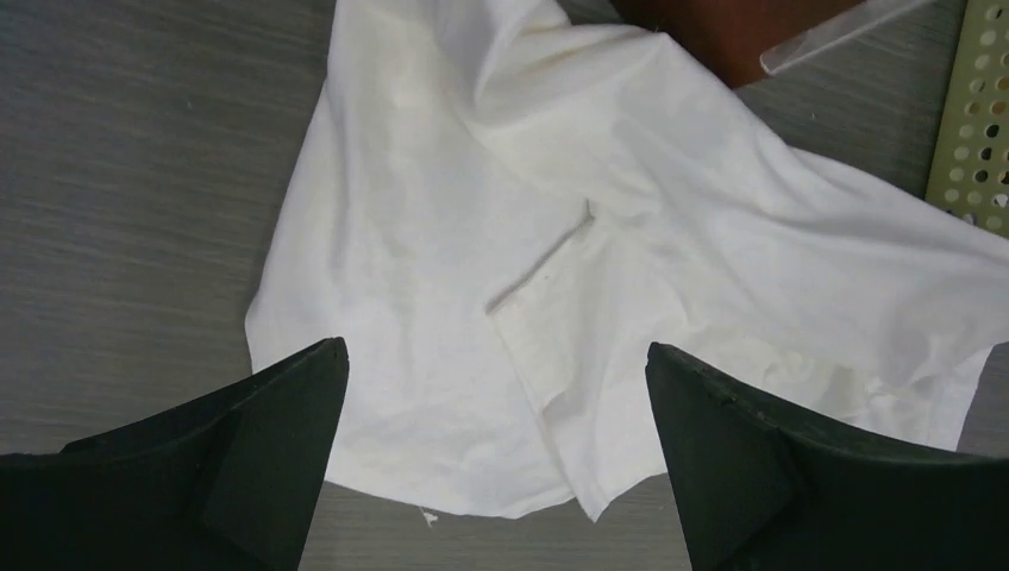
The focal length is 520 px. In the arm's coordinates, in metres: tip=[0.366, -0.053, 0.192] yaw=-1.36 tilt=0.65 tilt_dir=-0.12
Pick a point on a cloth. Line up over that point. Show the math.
Cloth: at (551, 213)
Where the gripper would land: (427, 245)
Error right in the image: about 0.078 m
Error up in the image: about 0.018 m
Image right, in the arm's axes = (cos(yaw), sin(yaw)) = (cos(-1.36), sin(-1.36)) = (0.209, -0.978)
Image up, in the arm's axes = (-sin(yaw), cos(yaw)) = (0.978, 0.209)
Move = error right * image right + error up * image up = 0.078 * (0.209, -0.978) + 0.018 * (0.978, 0.209) = (0.034, -0.073) m
Target = tip + move = (0.366, -0.053) + (0.034, -0.073) = (0.400, -0.126) m
Distance to move = sqrt(0.034^2 + (-0.073)^2) = 0.081 m
Lined up before the move (within 0.02 m)? 0.081 >= 0.02, so no
